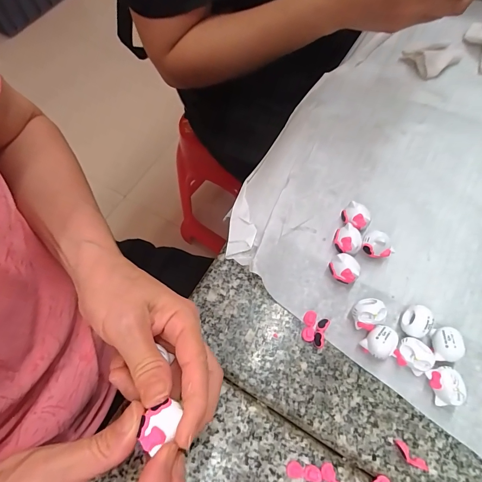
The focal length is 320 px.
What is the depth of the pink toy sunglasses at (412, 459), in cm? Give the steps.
Edges: (393, 440), (427, 471)
True size ≈ 3.3 cm
Size in pixels = √((427 − 393)² + (471 − 440)²) = 46 px
Depth = focal length × true size ÷ size in pixels = 320 × 3.3 ÷ 46 = 23.0 cm
